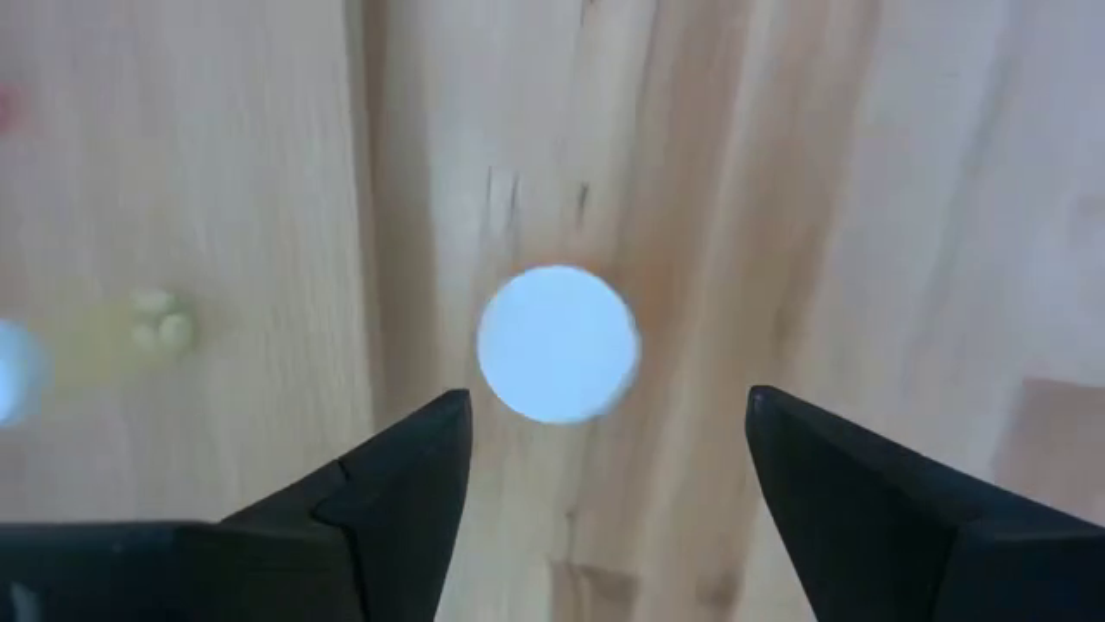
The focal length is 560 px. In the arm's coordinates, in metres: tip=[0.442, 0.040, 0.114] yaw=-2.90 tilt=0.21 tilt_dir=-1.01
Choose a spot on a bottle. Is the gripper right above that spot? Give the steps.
Bottle: pixel (556, 342)
Spot straight below the gripper: (606, 359)
Gap right in the image ≈ -0.014 m
Gap up in the image ≈ 0.005 m
Image right, in the arm's axes = (cos(yaw), sin(yaw)) = (cos(-2.90), sin(-2.90)) = (-0.971, -0.239)
Image up, in the arm's axes = (-sin(yaw), cos(yaw)) = (0.239, -0.971)
Move = gap right × image right + gap up × image up = -0.014 × (-0.971, -0.239) + 0.005 × (0.239, -0.971) = (0.015, -0.002) m
Target = tip + move = (0.442, 0.040) + (0.015, -0.002) = (0.457, 0.038) m
Distance to move = √(0.015² + (-0.002)²) = 0.015 m
Lined up (within 0.02 m)? 0.015 < 0.02, so yes
